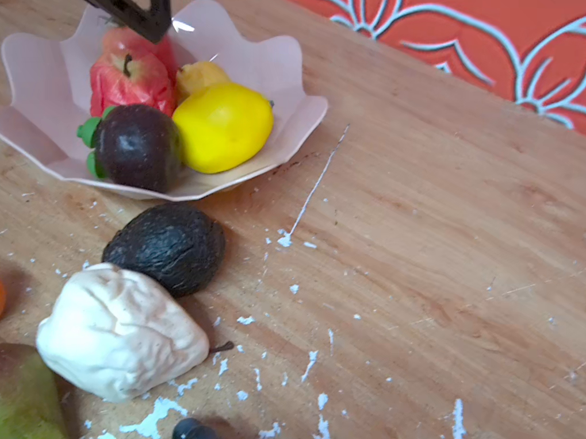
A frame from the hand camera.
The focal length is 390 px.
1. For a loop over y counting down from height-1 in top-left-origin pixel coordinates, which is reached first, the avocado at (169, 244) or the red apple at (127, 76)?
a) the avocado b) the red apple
a
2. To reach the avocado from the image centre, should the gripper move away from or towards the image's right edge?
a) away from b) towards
a
